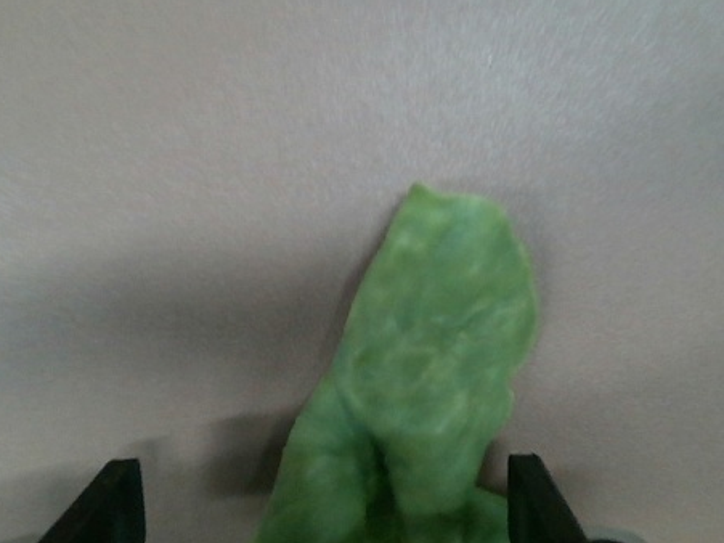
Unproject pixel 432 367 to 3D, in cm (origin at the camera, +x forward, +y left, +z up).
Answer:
(14.7, -1.7, -2.2)

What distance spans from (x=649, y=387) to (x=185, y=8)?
0.152 meters

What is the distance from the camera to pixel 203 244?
0.525 feet

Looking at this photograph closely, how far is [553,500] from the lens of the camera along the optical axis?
12.7cm

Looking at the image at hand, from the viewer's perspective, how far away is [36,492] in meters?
0.171

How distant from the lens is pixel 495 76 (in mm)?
151

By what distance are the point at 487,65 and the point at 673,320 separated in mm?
80

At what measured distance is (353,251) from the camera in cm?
15.8

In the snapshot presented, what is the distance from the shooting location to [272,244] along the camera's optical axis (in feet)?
0.522

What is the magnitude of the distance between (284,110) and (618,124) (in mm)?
83

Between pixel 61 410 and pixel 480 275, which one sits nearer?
pixel 480 275

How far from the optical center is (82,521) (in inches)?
4.86

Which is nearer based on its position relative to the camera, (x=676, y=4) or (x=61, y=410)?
(x=676, y=4)

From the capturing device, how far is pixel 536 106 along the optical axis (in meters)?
0.152

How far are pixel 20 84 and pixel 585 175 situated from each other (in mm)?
146

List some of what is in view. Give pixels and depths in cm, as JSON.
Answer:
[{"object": "lettuce", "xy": [421, 400], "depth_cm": 14.7}]

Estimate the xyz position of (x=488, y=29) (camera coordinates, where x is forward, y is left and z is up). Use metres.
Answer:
(0.150, -0.031, 0.060)
